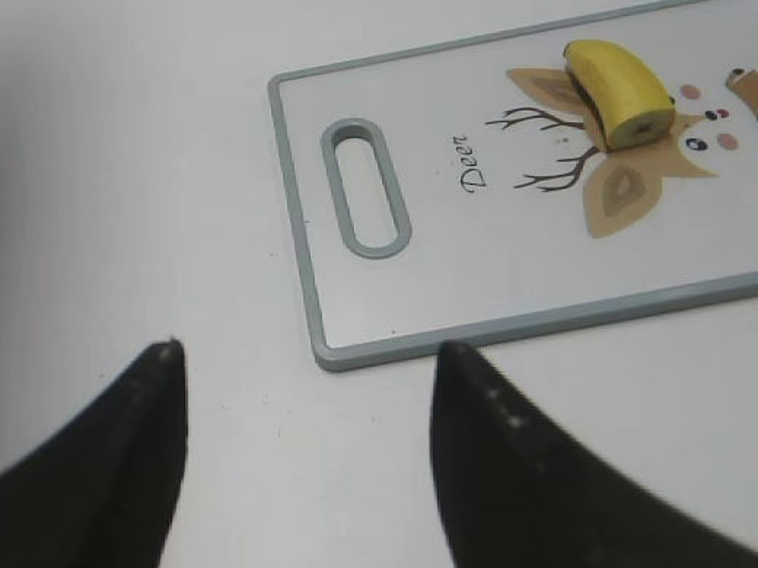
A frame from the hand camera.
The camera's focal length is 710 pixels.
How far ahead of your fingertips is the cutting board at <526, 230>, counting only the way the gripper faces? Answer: About 0.262m
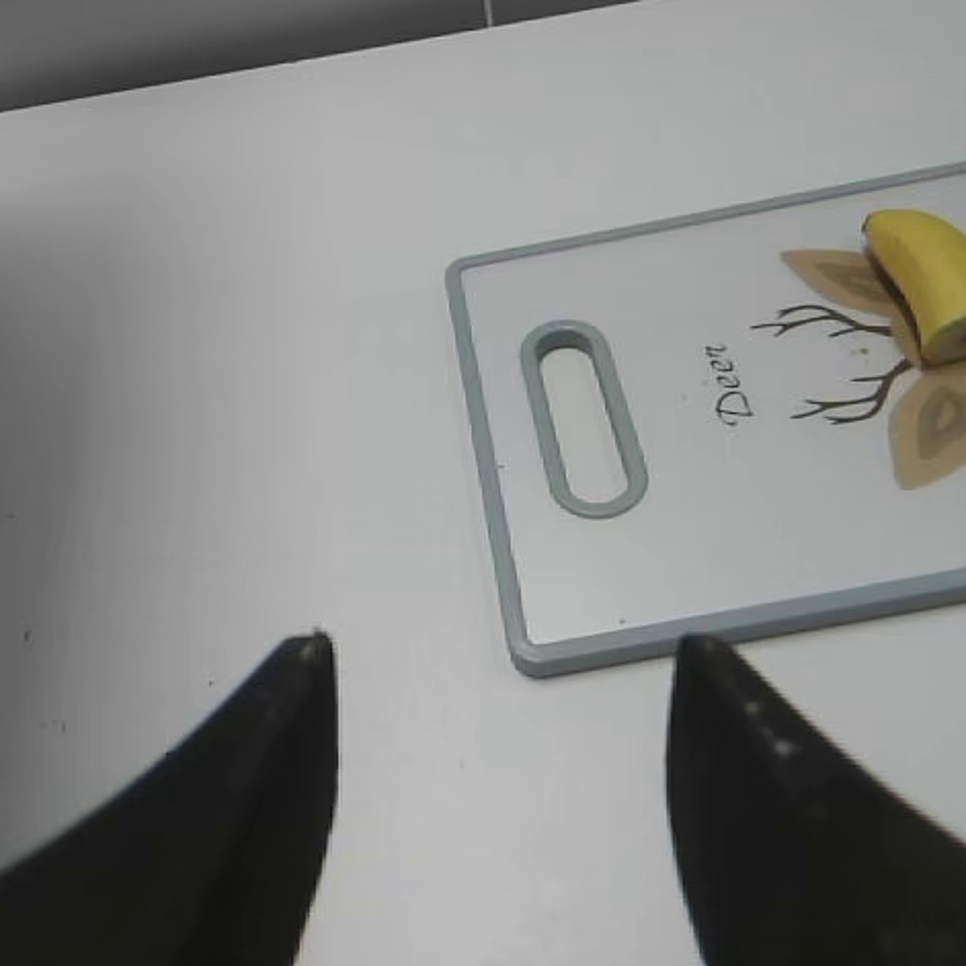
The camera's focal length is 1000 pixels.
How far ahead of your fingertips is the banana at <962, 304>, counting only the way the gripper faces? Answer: About 0.296m
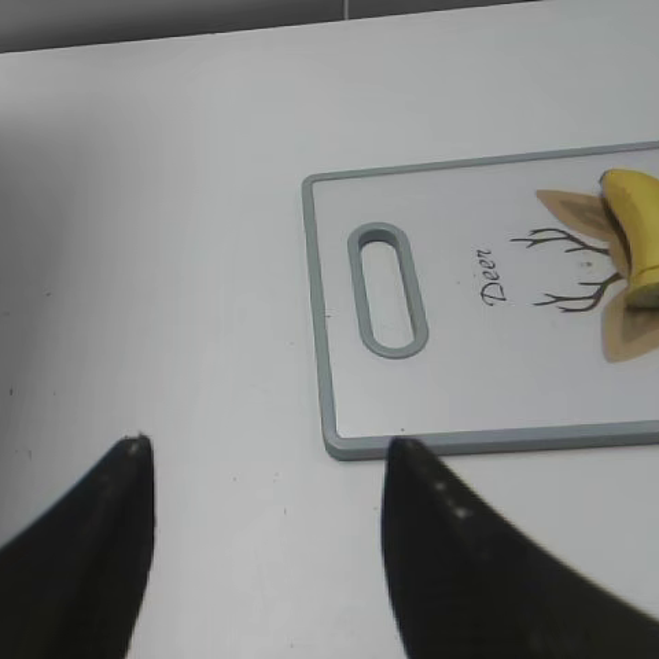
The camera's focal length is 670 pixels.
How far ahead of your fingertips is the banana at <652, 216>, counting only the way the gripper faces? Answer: About 0.291m
